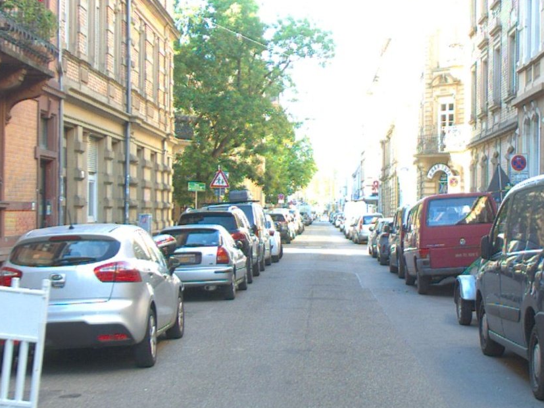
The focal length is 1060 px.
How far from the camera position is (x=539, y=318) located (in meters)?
9.56

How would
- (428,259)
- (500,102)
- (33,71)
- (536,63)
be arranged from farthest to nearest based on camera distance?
(500,102)
(536,63)
(428,259)
(33,71)

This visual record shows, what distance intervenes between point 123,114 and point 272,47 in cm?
2397

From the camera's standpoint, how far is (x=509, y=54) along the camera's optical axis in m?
33.4

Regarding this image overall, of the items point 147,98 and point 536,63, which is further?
point 147,98

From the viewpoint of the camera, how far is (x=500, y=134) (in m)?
34.7

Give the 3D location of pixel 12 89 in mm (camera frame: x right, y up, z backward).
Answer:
(-4636, 1953, -19041)

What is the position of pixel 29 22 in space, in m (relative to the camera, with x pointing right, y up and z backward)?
(-4.15, 2.96, -18.27)

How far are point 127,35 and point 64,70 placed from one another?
8.32 m

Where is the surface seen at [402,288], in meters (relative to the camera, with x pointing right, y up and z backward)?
(2.83, -1.75, -22.98)

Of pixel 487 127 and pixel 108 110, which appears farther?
pixel 487 127

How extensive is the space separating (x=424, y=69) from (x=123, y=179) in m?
31.1

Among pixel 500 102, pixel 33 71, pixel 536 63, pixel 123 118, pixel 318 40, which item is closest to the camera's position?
pixel 33 71

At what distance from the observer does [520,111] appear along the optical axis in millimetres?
30668

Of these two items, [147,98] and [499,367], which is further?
[147,98]

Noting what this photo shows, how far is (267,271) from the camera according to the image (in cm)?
2879

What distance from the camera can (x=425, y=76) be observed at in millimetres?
58805

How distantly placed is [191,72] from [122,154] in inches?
858

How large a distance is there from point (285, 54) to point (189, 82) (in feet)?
33.9

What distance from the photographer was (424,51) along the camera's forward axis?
197 ft

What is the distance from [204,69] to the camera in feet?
177

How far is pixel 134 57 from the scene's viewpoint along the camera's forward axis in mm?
33561

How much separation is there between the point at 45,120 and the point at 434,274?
9.47 meters
